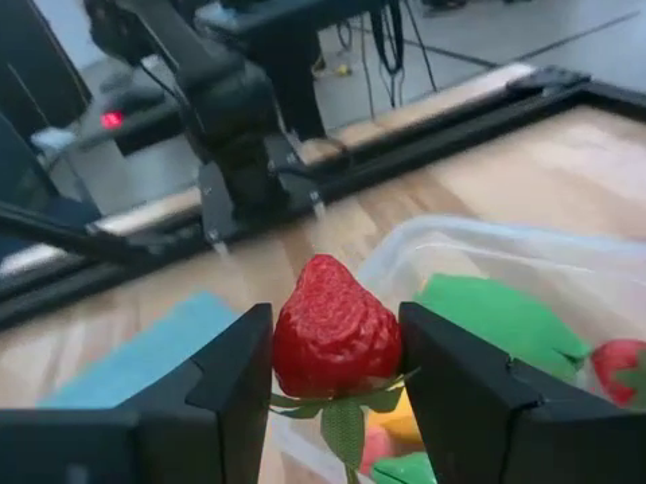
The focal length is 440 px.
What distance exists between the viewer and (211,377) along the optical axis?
0.07m

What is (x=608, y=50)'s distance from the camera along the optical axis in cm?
280.1

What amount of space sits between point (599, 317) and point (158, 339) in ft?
0.99

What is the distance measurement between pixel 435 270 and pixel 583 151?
24.1cm

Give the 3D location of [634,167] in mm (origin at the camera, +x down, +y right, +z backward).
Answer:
(-63, 262, -383)

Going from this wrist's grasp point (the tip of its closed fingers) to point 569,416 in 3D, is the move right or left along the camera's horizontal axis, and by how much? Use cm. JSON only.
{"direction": "right", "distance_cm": 2.8}

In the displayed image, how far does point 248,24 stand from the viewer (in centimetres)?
70.2

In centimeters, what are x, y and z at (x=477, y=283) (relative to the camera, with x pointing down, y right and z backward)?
(2.4, 8.8, -25.8)

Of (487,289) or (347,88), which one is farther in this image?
(347,88)

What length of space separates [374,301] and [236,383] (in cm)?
4.3

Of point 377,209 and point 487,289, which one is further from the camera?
point 377,209

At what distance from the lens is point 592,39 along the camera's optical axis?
3017 mm

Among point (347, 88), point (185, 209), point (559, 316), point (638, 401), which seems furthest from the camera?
point (347, 88)

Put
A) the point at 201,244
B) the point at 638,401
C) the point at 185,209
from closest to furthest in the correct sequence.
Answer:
1. the point at 638,401
2. the point at 201,244
3. the point at 185,209

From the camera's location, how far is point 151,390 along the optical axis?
0.06m

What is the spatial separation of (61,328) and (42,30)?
427.9cm

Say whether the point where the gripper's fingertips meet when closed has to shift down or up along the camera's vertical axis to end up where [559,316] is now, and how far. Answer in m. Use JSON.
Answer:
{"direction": "down", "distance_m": 0.021}

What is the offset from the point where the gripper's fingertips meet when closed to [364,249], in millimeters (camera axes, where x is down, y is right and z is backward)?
(-13, 32, -279)

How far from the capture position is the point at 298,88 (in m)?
0.80

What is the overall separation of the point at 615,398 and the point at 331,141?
429 mm

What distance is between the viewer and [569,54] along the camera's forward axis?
9.558ft

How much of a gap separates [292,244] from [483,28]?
4.13 m

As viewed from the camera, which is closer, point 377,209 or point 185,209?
point 377,209

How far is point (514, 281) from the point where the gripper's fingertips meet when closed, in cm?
19.3

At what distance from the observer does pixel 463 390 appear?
7.3 centimetres

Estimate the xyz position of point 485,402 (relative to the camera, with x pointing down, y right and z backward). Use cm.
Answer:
(2.4, 2.4, -6.7)

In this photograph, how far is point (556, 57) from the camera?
9.662ft
